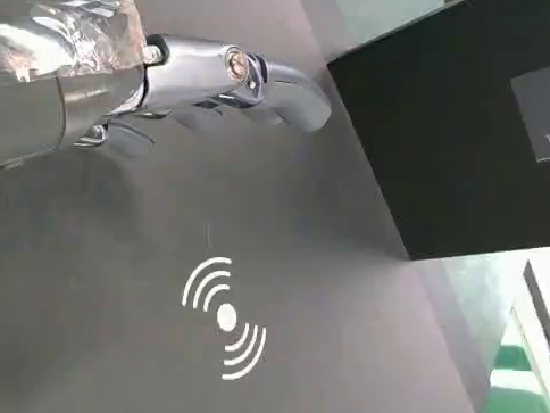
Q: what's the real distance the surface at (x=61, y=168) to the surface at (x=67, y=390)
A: Around 75 mm, point to point.
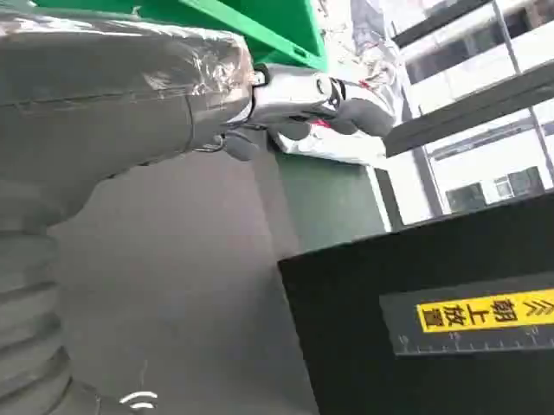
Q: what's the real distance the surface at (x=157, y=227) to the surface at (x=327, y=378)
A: Around 199 mm, point to point.
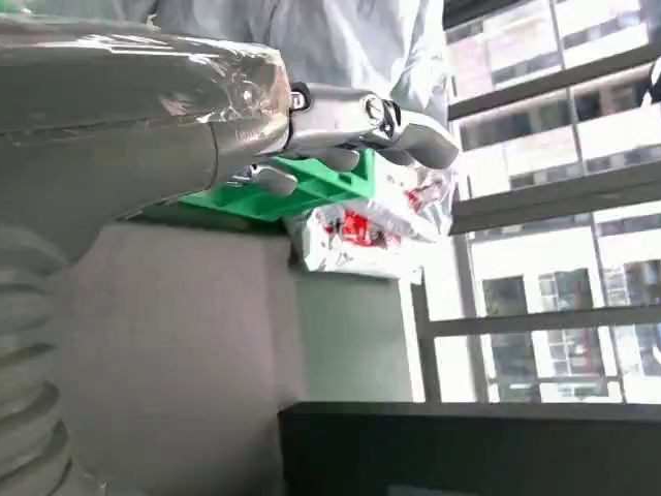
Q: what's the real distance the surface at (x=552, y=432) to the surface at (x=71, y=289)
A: Around 270 mm, point to point.
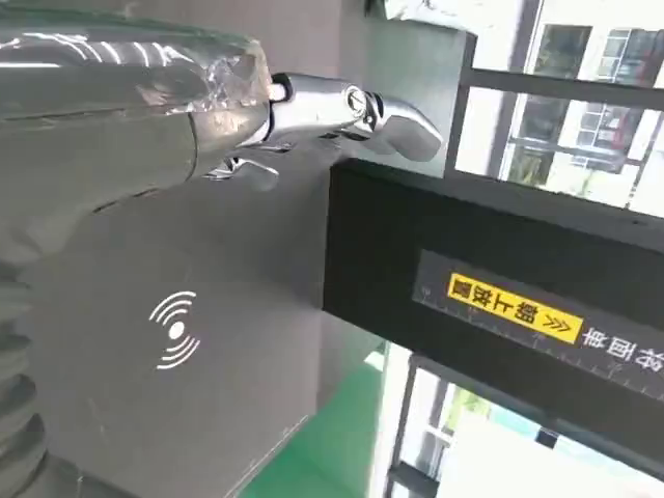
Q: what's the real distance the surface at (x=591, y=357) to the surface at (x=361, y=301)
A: Around 180 mm, point to point.
